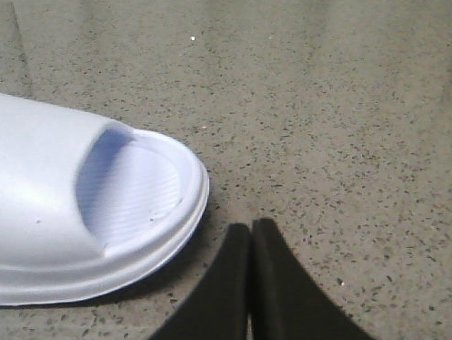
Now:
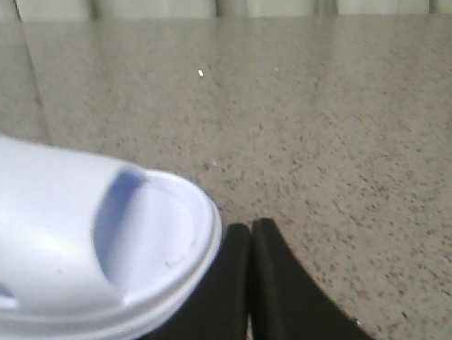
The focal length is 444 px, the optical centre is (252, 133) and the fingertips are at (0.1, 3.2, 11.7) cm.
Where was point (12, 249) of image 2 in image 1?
out of view
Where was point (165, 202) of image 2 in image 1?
[152, 161]
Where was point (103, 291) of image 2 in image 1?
[83, 243]
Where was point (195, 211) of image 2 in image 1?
[183, 171]
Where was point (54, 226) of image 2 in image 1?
[34, 179]
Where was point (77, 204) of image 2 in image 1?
[60, 159]
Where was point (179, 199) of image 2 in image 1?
[166, 159]
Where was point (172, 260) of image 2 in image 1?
[157, 216]
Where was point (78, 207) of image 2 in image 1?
[61, 162]
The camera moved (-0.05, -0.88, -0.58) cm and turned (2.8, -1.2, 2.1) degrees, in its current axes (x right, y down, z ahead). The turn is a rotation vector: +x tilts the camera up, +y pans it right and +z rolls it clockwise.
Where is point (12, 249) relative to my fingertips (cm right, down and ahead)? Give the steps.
Match in image 1: out of view, so can't triangulate
Estimated depth ≈ 16.4 cm
Right of the camera = (x - centre x) × depth / focal length = (12 - 252) × 16.4 / 444 = -8.9 cm
Down from the camera = (y - centre y) × depth / focal length = (249 - 133) × 16.4 / 444 = 4.3 cm
Offset = (right, down, depth) - fingertips = (-8.9, 4.3, 16.4) - (0.1, 3.2, 11.7) = (-9.0, 1.1, 4.7) cm
Is that point where the fingertips would close? no
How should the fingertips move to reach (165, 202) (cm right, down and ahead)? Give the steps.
Match in image 1: (152, 161)
Lens distortion: small
With the camera's turn undone = (152, 161) rotated by (-2.8, 1.2, -2.1) degrees = (163, 186)
Disparity in y = 186 - 202 = -16 px
Pixels from centre = 186 - 133 = 53 px
Depth = (focal length × move down - pixels from centre × move ahead) / disparity = (444 × (-0.88) - 53 × (-0.58)) / (-16) = (-390.72 - (-30.74)) / (-16) = -359.98 / (-16) = 22.5 cm
Right of the camera = (x - centre x) × depth / focal length = (165 - 252) × 22.5 / 444 = -4.4 cm
Down from the camera = (y - centre y) × depth / focal length = (202 - 133) × 22.5 / 444 = 3.5 cm
Offset = (right, down, depth) - fingertips = (-4.4, 3.5, 22.5) - (0.1, 3.2, 11.7) = (-4.5, 0.3, 10.8) cm
Is that point where the fingertips would close? no
